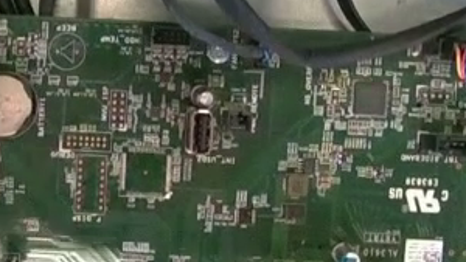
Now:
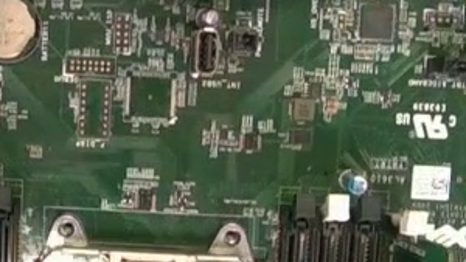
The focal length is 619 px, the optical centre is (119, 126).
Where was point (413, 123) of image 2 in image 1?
[406, 197]
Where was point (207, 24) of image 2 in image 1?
[202, 105]
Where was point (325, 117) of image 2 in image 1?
[319, 191]
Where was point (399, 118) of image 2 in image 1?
[392, 193]
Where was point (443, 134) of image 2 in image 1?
[435, 208]
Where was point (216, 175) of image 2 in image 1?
[211, 249]
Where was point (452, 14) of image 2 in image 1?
[445, 90]
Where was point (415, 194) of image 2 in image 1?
out of view
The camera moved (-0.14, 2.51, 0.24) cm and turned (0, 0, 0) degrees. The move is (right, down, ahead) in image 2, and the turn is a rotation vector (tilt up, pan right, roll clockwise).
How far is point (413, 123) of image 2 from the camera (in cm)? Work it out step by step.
Same point in image 1: (406, 197)
Lens distortion: small
Corrected for the turn = (406, 197) rotated by (0, 0, 0) degrees = (406, 197)
Parallax in y = 197 - 123 = 74 px
Pixels from centre = 197 - 126 = 71 px
Depth = (focal length * move down - pixels from centre * move ahead) / parallax = (619 * 2.51 - 71 * 0.24) / 74 = (1553.69 - 17.04) / 74 = 1536.65 / 74 = 20.8 cm
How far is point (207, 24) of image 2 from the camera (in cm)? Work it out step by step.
Same point in image 1: (202, 105)
Lens distortion: small
Corrected for the turn = (202, 105) rotated by (0, 0, 0) degrees = (202, 105)
Parallax in y = 105 - 24 = 81 px
Pixels from centre = 105 - 126 = -21 px
Depth = (focal length * move down - pixels from centre * move ahead) / parallax = (619 * 2.51 - (-21) * 0.24) / 81 = (1553.69 - (-5.04)) / 81 = 1558.73 / 81 = 19.2 cm
